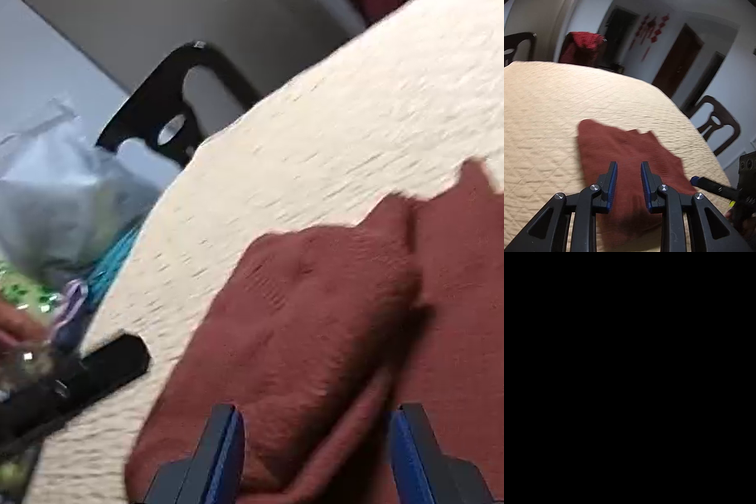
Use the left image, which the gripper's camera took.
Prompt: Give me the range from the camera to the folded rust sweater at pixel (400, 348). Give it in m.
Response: 0.176 m

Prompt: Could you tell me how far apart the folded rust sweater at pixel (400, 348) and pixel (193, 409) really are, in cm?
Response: 9.0 cm

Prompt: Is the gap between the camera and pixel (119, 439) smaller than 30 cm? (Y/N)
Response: N

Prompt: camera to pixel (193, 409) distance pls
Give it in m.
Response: 0.206 m

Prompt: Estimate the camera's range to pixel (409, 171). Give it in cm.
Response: 29.6 cm

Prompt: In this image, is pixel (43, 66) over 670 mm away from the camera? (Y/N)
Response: Y

